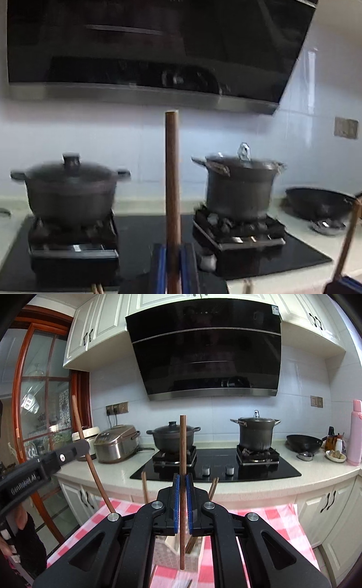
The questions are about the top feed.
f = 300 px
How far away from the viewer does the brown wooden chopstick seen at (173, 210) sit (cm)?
Around 12.4 cm.

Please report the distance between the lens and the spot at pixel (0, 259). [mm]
Roughly 560 mm from the viewpoint.

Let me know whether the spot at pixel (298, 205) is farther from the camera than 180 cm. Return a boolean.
false

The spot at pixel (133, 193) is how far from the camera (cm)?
It's roughly 104.3 cm from the lens.

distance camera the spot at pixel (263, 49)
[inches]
35.7 in or so.

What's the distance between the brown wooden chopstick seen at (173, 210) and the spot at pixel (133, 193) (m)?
0.944 m

